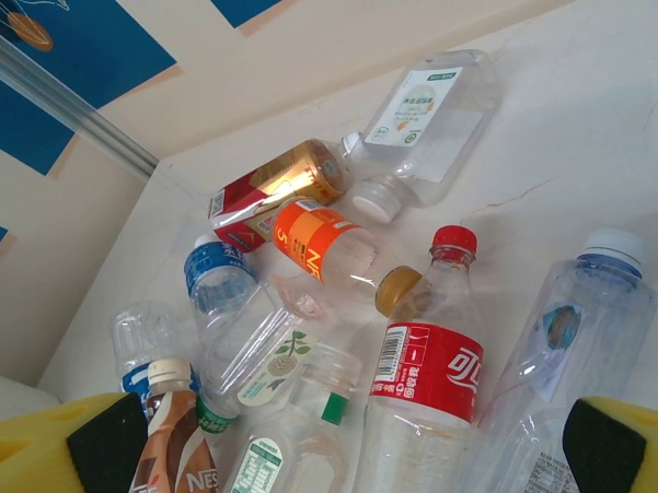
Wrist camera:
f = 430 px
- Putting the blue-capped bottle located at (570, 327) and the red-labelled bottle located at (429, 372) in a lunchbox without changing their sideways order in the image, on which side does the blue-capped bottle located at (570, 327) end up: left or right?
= right
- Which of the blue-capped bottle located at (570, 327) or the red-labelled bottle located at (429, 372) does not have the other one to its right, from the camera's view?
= the blue-capped bottle
